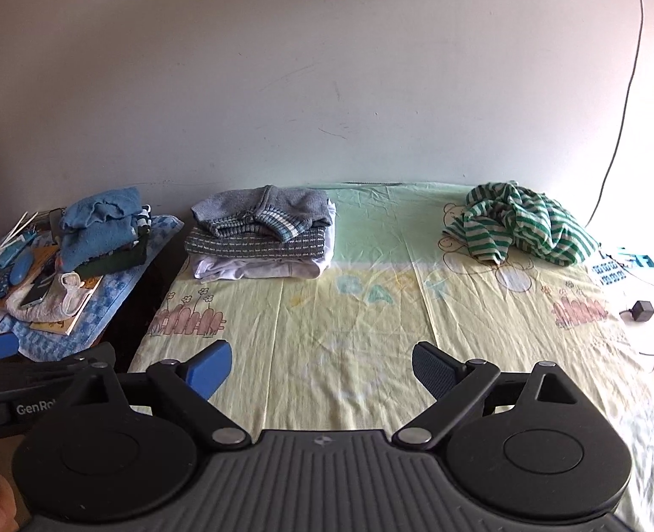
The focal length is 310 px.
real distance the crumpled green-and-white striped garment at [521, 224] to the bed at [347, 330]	336 millimetres
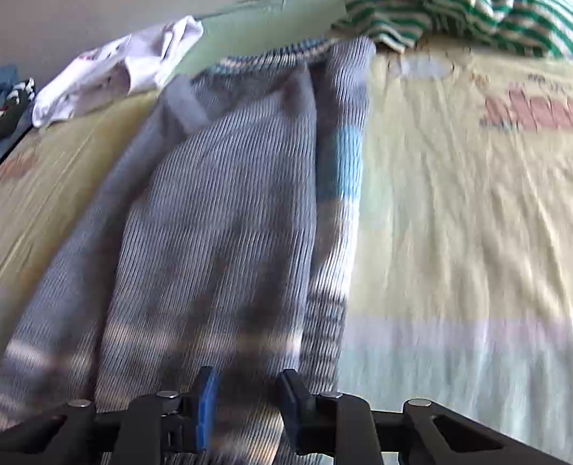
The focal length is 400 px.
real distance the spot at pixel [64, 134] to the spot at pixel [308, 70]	339 millimetres
